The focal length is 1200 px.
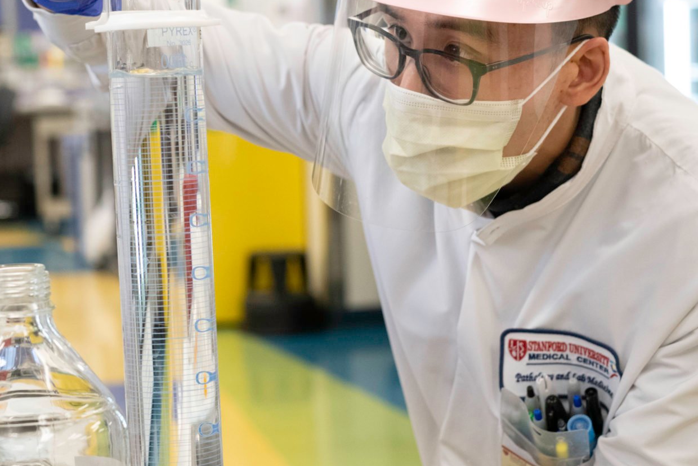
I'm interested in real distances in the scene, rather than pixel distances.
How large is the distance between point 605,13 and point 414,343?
427 millimetres

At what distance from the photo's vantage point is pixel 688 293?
3.66 feet

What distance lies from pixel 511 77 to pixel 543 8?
84mm

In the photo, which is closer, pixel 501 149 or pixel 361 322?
pixel 501 149

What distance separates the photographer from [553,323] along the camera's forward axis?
1.23m

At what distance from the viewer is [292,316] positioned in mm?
5573

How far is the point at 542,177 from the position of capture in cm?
128

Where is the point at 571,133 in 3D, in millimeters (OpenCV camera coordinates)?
(227, -102, 1254)

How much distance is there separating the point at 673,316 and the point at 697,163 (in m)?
0.18

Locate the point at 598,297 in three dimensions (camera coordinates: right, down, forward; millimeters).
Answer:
(242, 63, 1202)

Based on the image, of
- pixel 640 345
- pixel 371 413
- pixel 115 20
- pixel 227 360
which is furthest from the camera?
pixel 227 360

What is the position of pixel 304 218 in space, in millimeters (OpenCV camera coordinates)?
(-222, -70, 5915)

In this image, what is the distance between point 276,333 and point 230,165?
0.82 meters

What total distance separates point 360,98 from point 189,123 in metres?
0.67

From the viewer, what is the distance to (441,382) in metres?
1.39

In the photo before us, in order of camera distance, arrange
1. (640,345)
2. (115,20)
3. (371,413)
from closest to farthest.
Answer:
(115,20) < (640,345) < (371,413)

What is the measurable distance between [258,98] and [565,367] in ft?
1.71

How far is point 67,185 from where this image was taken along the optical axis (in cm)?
861

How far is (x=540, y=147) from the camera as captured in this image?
1243 mm

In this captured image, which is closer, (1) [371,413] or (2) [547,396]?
(2) [547,396]

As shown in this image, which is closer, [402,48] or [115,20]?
[115,20]

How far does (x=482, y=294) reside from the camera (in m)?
1.30

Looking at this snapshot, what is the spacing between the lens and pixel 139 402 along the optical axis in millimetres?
729
